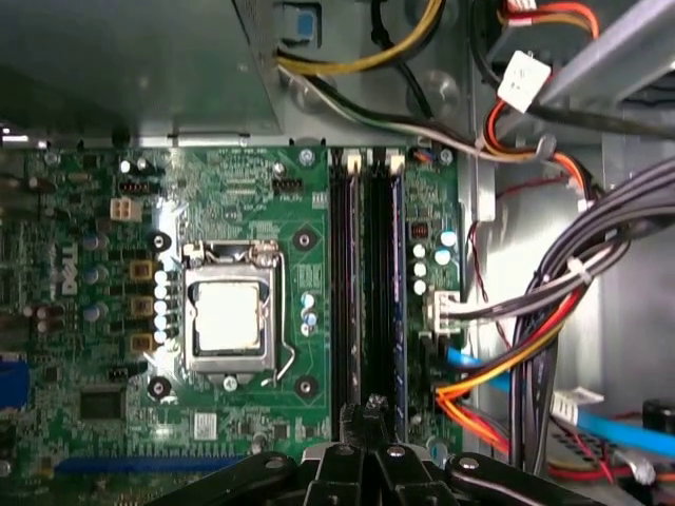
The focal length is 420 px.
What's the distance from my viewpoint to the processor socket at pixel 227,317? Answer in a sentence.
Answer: That's 0.209 m.
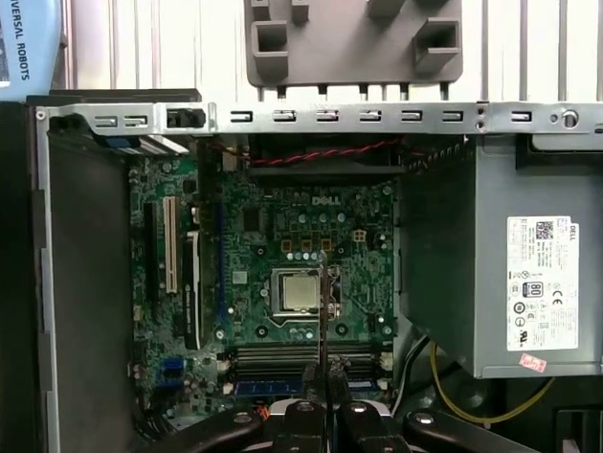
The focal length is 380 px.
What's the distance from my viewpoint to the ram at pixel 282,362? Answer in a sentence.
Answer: That's 0.354 m.
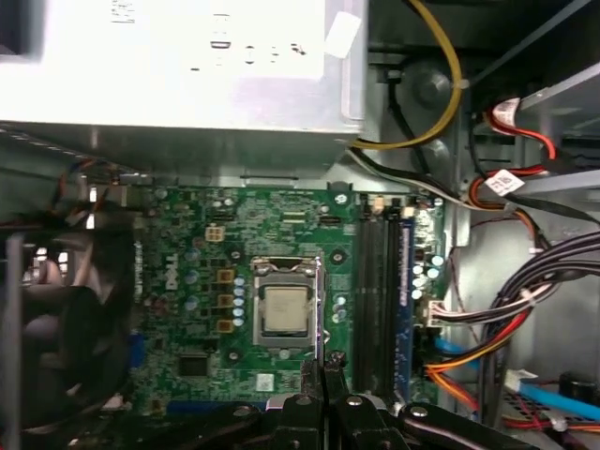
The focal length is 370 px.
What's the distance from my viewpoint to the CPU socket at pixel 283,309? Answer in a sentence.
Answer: That's 0.270 m.
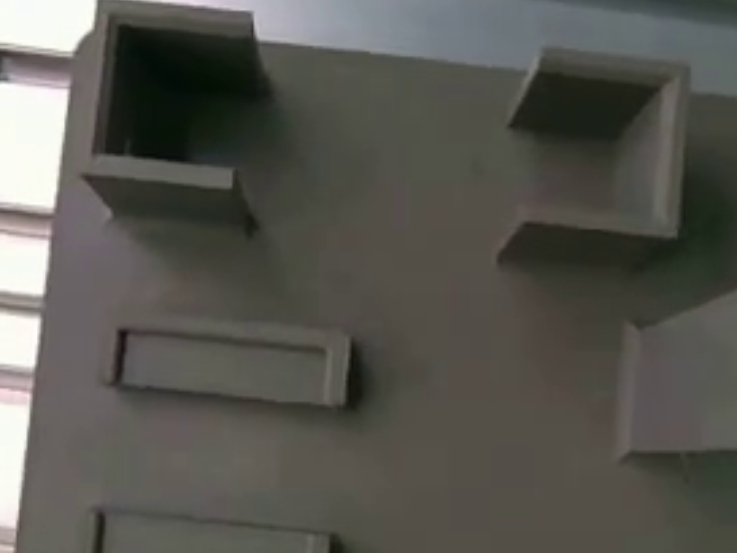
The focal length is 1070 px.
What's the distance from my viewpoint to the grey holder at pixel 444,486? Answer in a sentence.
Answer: That's 0.253 m.
